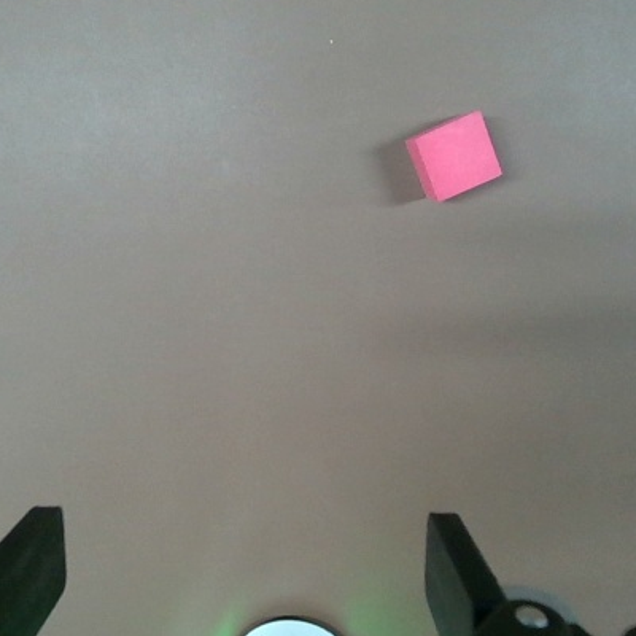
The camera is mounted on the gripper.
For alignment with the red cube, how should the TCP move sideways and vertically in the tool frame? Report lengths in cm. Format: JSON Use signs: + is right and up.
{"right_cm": 15.6, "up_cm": 16.4}

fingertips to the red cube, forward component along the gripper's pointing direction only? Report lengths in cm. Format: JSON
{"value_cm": 38.3}

